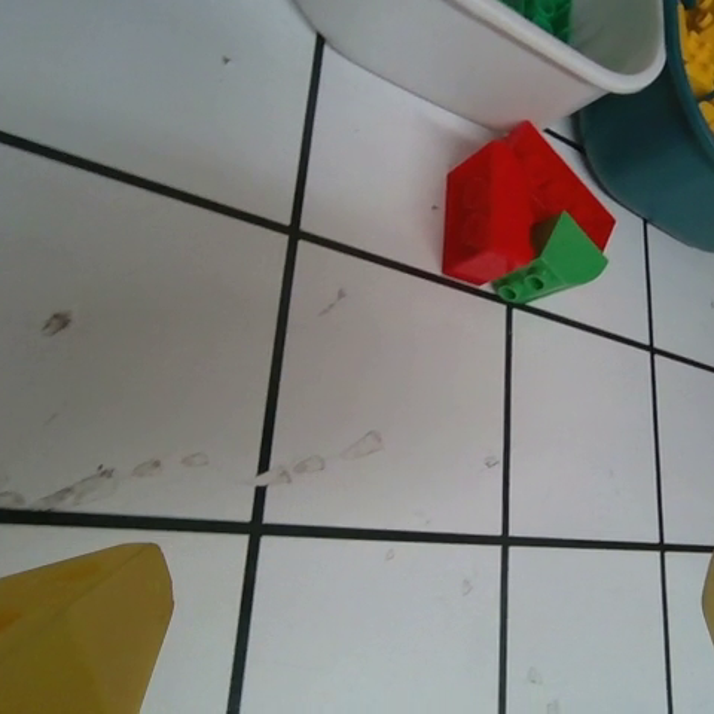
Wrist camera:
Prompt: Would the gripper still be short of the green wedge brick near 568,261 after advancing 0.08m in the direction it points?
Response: yes

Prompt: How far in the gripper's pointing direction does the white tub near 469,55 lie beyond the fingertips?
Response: 17.6cm

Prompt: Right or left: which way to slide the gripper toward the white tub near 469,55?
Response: right

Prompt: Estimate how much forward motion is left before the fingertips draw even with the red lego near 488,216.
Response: 15.5cm

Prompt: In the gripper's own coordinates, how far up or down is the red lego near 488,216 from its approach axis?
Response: 2.2cm up

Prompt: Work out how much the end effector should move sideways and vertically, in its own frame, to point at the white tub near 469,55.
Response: 1.3cm right, 7.7cm up

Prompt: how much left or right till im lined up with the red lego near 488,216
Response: 2.0cm right

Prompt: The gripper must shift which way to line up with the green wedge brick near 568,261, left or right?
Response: right

